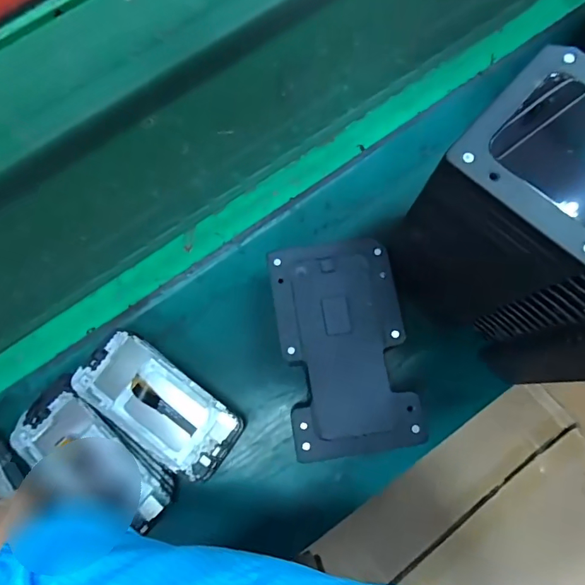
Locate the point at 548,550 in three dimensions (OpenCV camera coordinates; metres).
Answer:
(0.314, 0.318, 0.540)

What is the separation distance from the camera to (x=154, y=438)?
1.361 feet

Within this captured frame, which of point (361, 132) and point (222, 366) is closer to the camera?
point (222, 366)

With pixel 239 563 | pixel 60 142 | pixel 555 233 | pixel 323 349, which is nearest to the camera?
pixel 555 233

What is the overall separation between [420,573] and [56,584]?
1.413ft

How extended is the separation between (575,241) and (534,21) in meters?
0.469

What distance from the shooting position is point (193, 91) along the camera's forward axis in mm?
543

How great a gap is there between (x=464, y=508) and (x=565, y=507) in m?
0.123

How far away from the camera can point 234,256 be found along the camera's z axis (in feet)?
1.609

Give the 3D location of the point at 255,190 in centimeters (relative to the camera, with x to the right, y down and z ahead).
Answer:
(-4.3, -11.9, 51.4)

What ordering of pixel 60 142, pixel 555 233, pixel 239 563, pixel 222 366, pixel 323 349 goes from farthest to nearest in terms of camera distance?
1. pixel 60 142
2. pixel 222 366
3. pixel 323 349
4. pixel 239 563
5. pixel 555 233

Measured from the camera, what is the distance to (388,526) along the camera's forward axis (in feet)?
1.870

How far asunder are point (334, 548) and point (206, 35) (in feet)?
2.226

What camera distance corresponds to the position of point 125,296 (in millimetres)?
479

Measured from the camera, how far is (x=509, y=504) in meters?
0.576

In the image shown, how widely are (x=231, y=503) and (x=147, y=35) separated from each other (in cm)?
57.3

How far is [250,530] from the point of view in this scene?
1.438ft

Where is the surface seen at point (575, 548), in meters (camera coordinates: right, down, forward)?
(0.345, 0.313, 0.537)

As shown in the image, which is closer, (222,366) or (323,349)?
(323,349)

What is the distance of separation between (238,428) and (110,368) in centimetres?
14.0

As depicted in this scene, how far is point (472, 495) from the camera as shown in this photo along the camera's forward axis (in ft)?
1.924

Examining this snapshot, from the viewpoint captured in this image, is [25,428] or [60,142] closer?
[25,428]

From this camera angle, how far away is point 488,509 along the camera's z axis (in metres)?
0.576
